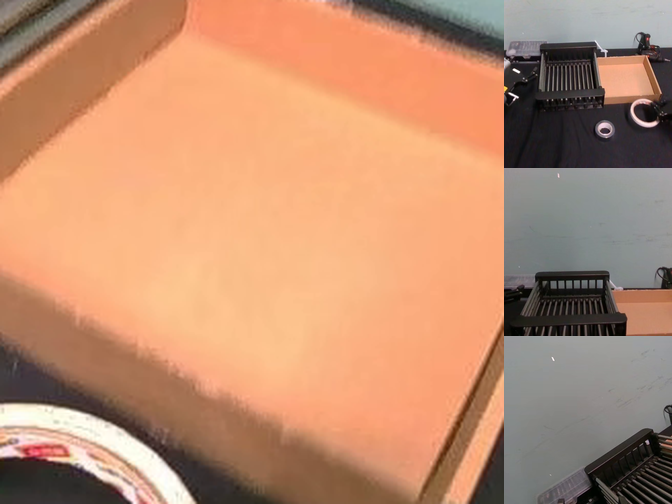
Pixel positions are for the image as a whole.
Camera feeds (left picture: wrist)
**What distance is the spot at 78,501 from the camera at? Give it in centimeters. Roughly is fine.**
Looks like 22cm.

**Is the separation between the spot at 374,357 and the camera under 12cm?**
no

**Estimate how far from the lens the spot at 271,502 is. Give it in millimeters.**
233mm.

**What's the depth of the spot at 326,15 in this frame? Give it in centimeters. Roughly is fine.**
Roughly 35cm from the viewpoint.

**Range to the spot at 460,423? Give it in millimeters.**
Depth: 261mm.

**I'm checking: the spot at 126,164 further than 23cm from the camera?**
yes

